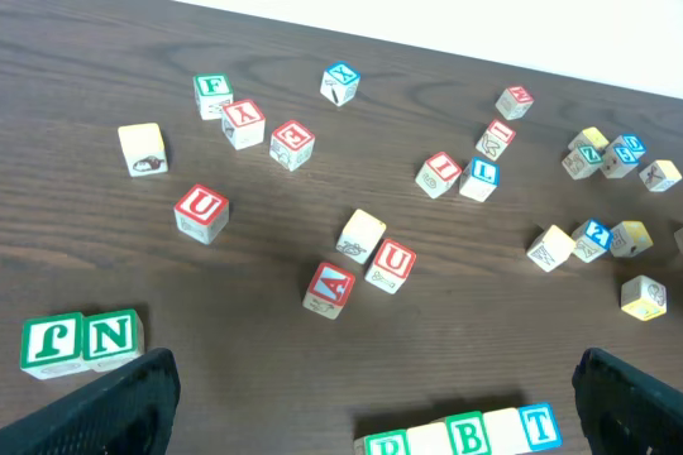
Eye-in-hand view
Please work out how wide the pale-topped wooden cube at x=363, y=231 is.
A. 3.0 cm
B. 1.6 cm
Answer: A
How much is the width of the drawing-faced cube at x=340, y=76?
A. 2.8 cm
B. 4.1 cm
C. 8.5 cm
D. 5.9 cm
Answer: B
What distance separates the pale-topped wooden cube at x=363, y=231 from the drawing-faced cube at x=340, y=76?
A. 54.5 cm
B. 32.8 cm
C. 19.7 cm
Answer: C
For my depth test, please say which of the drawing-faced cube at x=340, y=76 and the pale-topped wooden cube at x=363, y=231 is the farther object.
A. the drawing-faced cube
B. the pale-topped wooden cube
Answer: A
